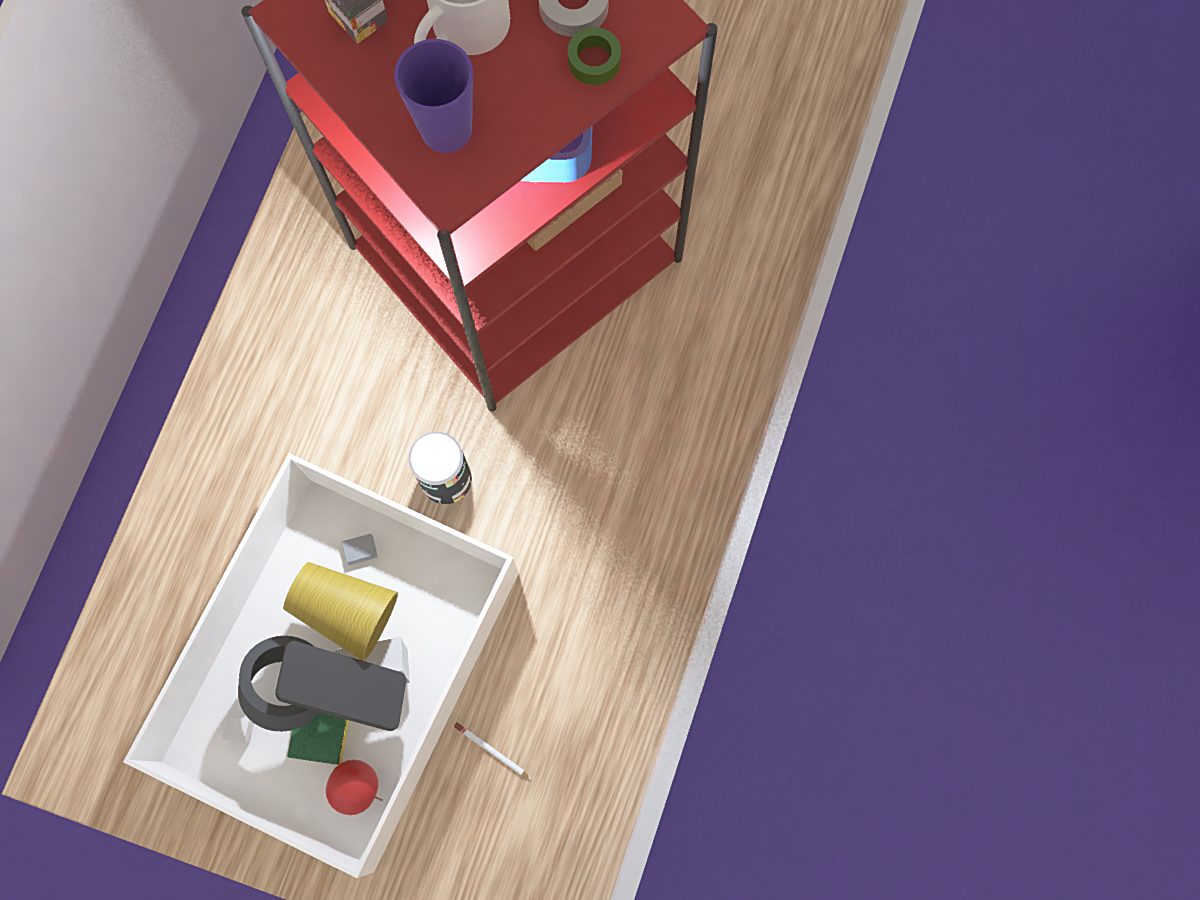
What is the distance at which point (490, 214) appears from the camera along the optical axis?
4.546 ft

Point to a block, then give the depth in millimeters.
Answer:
[238, 729], 1652 millimeters

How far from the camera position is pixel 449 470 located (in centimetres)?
163.6

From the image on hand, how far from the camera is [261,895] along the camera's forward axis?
2.23 m

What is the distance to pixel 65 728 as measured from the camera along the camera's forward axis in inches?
66.22

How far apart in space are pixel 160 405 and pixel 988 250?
1.52 m

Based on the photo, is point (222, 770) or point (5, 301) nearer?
point (222, 770)

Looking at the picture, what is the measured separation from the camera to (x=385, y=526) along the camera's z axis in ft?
5.71

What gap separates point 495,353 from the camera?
5.389ft

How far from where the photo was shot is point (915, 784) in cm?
226.7

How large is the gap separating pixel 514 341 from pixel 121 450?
42.14 inches

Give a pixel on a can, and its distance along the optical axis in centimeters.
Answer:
(440, 467), 163.7 centimeters

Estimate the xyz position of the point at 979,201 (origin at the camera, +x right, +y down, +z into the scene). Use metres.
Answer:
(0.702, -0.459, 2.522)

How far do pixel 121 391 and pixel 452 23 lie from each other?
4.699 feet

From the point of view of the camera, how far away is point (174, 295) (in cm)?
247.8

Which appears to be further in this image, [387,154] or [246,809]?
[246,809]

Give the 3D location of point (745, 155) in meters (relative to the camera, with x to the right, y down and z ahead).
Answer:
(0.199, -0.404, 1.869)

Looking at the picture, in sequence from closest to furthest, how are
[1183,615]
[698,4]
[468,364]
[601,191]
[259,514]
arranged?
[601,191] → [259,514] → [468,364] → [698,4] → [1183,615]

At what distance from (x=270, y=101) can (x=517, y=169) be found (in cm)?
148.9
